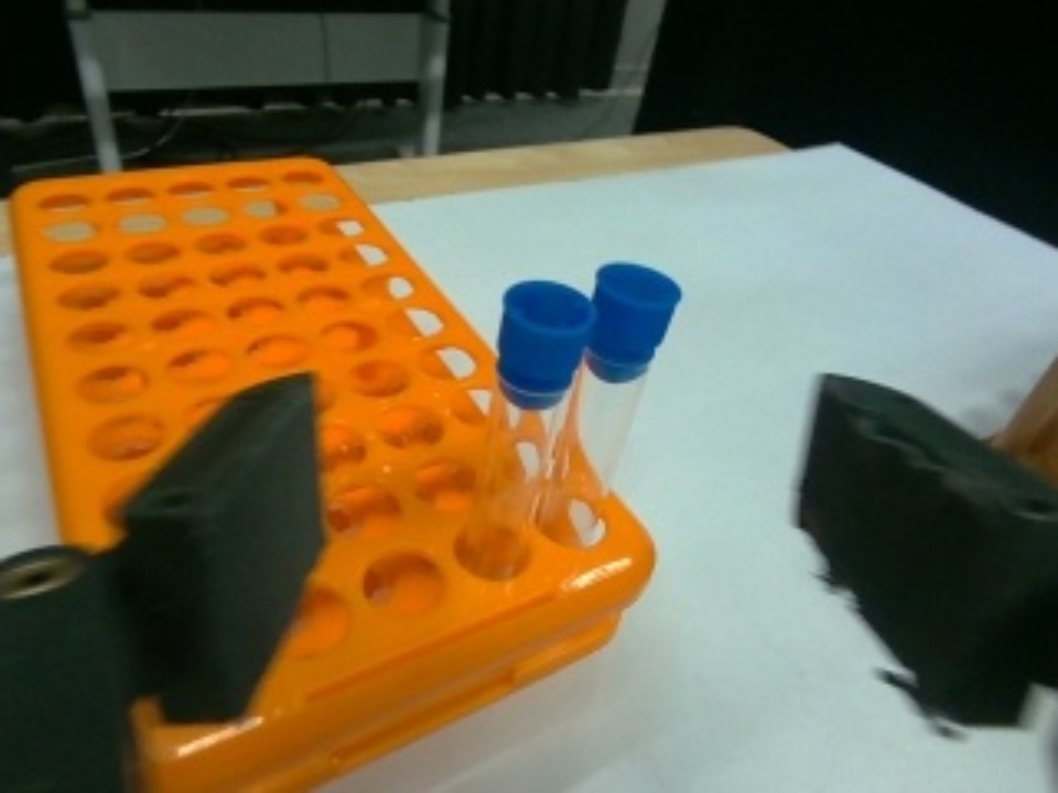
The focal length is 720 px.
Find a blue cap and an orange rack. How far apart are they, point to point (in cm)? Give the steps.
Blue cap: pixel (547, 322), depth: about 12.8 cm
Orange rack: pixel (219, 275), depth: about 24.4 cm
Gap across the image: about 10.7 cm
Depth gap = 24.4 - 12.8 = 11.6 cm
Distance = sqrt(gap across the image^2 + depth gap^2) = sqrt(10.7^2 + 11.6^2) = 15.8 cm
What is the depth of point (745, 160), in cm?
53.8
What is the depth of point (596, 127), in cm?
238.0
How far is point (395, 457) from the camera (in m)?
0.19
